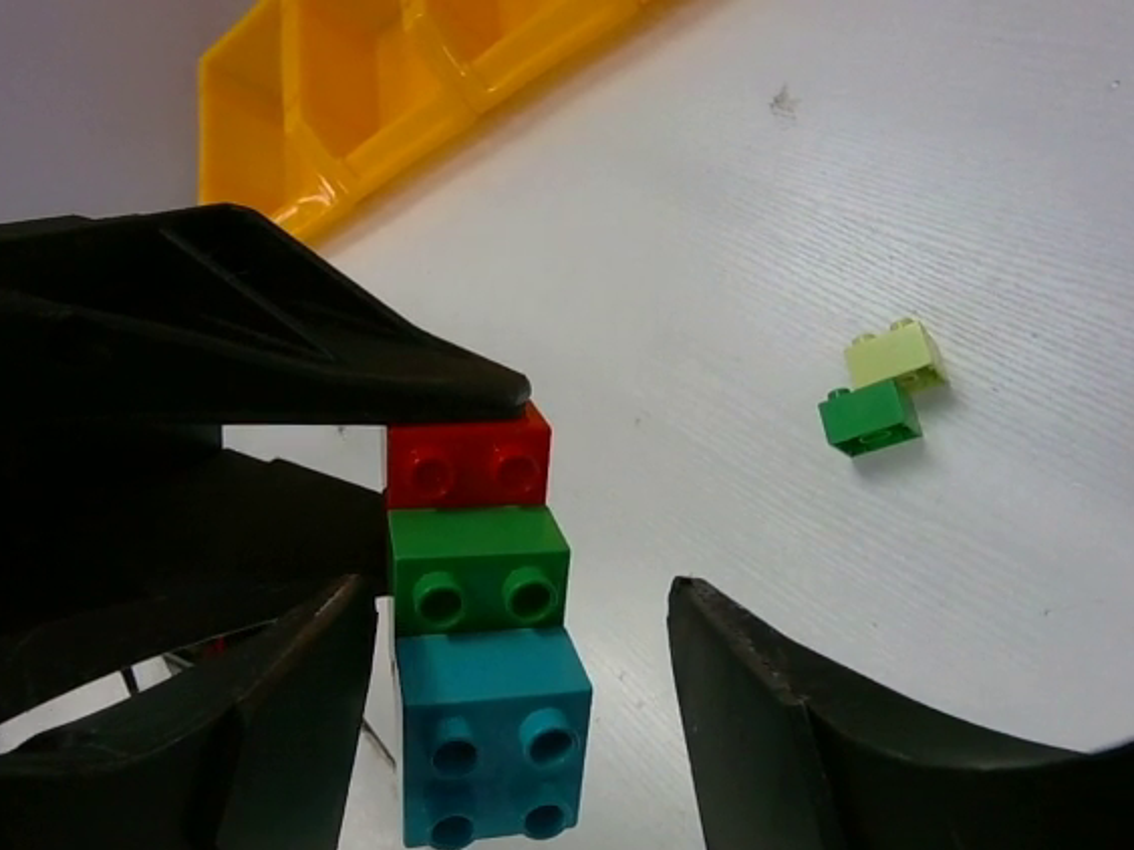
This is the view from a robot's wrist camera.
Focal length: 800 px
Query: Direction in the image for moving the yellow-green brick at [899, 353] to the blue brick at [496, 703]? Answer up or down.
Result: down
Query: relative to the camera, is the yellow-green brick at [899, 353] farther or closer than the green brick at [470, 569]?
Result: farther
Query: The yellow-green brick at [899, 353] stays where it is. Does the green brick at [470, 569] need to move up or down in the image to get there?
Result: up
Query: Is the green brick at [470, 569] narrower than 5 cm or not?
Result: yep
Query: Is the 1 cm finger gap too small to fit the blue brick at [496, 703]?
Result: yep
